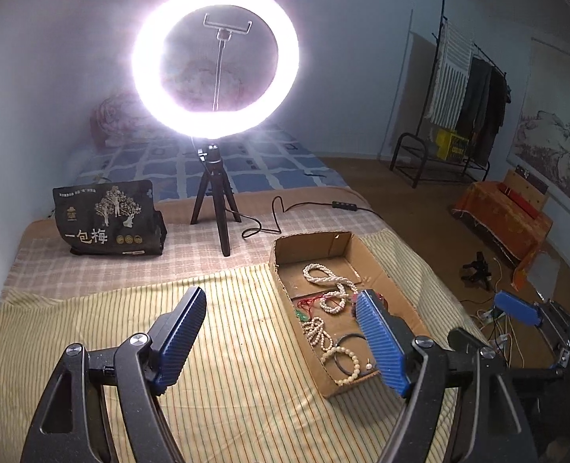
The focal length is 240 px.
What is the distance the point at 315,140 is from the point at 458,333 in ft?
6.159

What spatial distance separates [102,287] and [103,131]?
2.855 ft

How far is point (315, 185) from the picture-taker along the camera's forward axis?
2.485ft

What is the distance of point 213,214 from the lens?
54.5 centimetres

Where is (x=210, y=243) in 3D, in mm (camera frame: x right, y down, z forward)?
(-147, 24, 470)

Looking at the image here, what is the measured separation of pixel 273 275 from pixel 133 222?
10.36 inches

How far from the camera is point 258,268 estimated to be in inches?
16.94

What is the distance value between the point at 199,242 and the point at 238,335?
0.719ft

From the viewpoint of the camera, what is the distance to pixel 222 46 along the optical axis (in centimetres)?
27.4

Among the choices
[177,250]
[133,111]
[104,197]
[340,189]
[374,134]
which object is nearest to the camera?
[104,197]

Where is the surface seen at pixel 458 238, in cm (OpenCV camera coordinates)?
(108.6, 4.7, 124.3)

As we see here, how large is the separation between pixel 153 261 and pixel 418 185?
6.410ft

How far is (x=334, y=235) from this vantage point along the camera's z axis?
1.458 feet

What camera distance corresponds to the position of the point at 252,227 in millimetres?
529

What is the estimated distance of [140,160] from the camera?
77.5cm

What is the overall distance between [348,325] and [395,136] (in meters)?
2.161

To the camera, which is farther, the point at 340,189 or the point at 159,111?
the point at 340,189

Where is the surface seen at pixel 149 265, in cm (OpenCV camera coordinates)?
(-24.7, 6.4, 39.3)

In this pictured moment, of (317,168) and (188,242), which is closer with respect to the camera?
(188,242)

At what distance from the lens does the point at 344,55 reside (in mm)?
1414

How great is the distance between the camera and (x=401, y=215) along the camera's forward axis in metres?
1.358

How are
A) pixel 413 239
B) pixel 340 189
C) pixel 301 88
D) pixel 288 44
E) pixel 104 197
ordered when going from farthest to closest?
pixel 301 88 → pixel 413 239 → pixel 340 189 → pixel 104 197 → pixel 288 44
